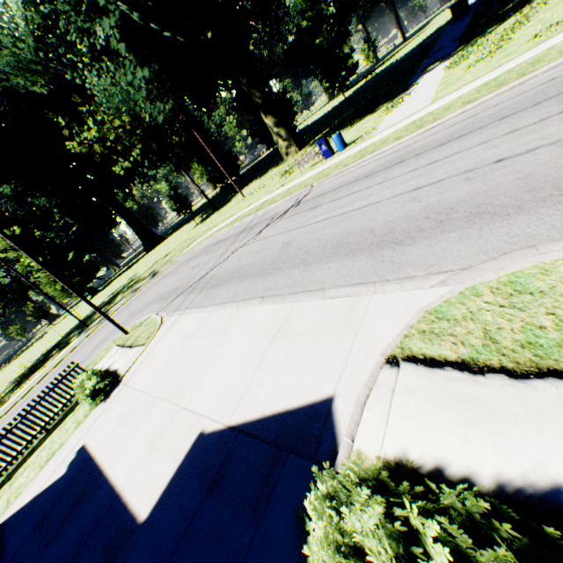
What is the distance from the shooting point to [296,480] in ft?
12.3

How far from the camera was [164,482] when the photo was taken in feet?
17.1

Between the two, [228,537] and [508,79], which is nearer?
[228,537]

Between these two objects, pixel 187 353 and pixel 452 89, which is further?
pixel 452 89

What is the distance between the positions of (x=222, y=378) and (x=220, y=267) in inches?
328

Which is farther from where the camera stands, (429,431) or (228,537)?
(228,537)

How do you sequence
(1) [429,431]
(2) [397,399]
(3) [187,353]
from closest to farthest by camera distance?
(1) [429,431] → (2) [397,399] → (3) [187,353]

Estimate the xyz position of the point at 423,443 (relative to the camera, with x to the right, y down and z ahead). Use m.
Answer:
(1.57, 1.80, 3.12)

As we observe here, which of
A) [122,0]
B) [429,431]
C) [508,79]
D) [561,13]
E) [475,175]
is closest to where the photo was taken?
[429,431]

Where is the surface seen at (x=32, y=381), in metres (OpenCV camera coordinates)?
(-19.64, 7.86, 22.17)

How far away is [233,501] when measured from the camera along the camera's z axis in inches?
160

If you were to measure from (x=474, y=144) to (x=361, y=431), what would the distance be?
8.33 m

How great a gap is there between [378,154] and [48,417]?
17755 millimetres

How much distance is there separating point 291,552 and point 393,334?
3.10 meters

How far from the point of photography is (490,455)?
8.89 ft

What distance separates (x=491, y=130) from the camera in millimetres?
7879

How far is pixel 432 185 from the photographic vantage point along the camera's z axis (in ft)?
24.7

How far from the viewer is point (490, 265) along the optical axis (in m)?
4.46

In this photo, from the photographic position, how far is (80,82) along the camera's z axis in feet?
78.2

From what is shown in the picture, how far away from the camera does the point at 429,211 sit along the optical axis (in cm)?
664

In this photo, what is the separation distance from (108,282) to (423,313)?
66.2 meters

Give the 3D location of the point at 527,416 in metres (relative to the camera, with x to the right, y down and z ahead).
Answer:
(2.41, 1.32, 2.76)

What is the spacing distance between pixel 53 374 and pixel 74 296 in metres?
38.0
